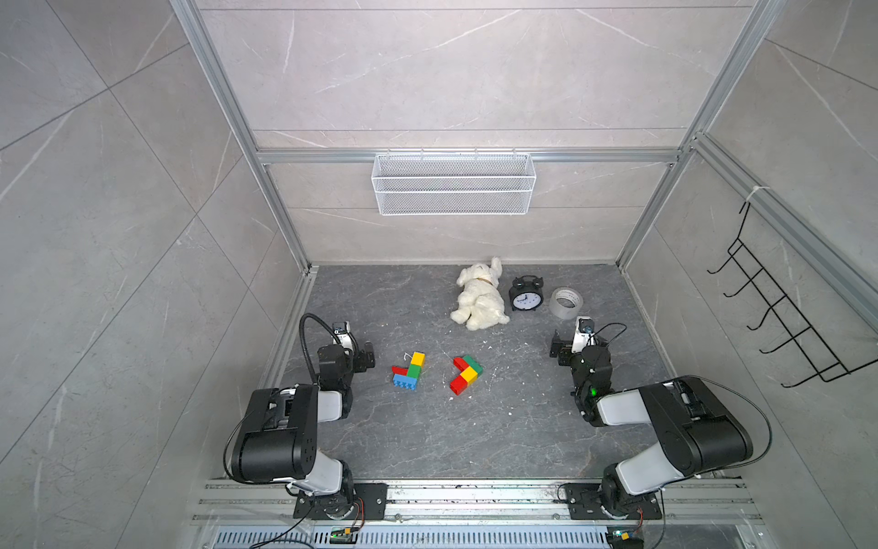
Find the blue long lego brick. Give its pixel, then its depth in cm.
(401, 380), 91.5 cm
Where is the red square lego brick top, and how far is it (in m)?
(459, 384), 0.913 m
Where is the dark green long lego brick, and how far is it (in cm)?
(471, 363), 94.7 cm
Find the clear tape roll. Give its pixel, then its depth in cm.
(565, 303), 111.3 cm
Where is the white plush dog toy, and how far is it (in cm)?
(480, 307), 98.8 cm
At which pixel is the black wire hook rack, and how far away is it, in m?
(826, 366), 0.592 m
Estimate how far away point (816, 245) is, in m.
0.600
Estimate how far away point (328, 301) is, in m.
1.132
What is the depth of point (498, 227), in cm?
116.2
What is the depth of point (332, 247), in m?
1.213
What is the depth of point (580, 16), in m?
0.712
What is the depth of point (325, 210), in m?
1.094
